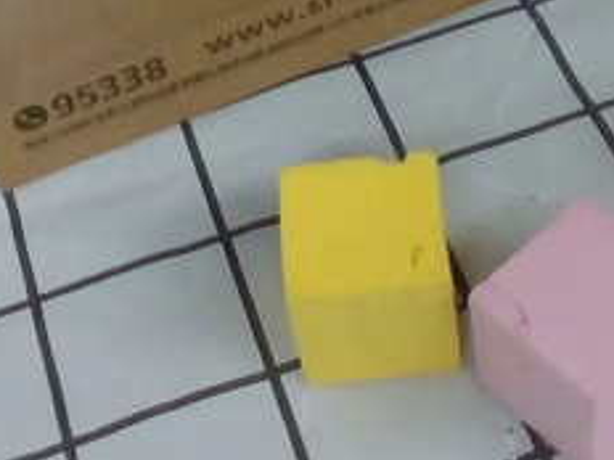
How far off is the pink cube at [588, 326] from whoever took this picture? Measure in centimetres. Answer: ~32 cm.
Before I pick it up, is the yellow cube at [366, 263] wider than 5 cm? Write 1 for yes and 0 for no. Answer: 0
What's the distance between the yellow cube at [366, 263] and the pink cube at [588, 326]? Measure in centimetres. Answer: ~5 cm.
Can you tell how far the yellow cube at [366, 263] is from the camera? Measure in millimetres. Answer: ~344 mm.
